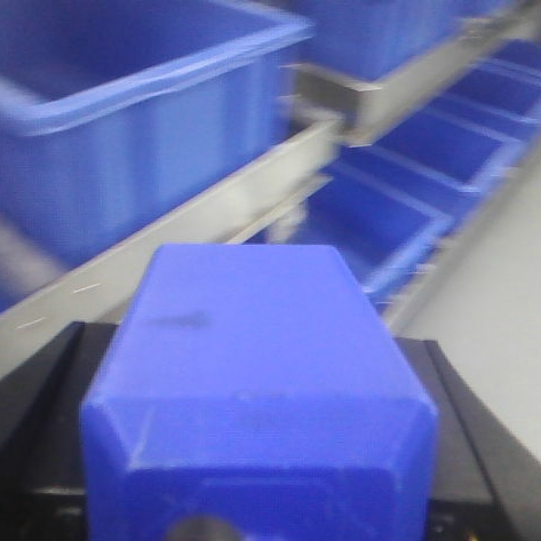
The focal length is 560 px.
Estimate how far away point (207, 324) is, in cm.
9.3
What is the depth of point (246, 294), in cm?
10.4
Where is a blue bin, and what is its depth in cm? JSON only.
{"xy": [254, 383], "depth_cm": 7.8}
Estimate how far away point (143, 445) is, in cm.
6.8
